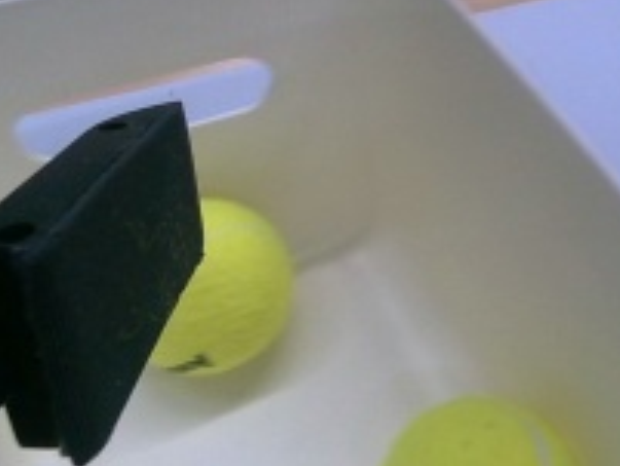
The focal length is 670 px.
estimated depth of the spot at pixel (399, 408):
27.2 cm.
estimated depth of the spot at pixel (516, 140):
18.3 cm.
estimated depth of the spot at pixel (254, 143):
26.1 cm.
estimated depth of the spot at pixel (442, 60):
20.7 cm.
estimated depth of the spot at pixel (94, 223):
7.8 cm.
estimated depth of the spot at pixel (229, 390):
28.0 cm.
